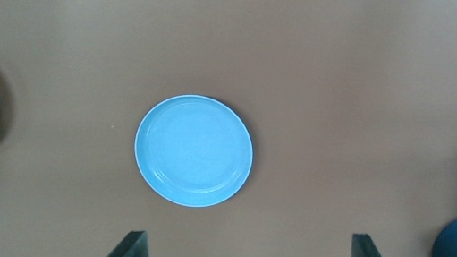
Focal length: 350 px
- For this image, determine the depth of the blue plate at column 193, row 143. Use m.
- Maybe 0.598m.
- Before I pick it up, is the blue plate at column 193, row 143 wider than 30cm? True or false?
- false
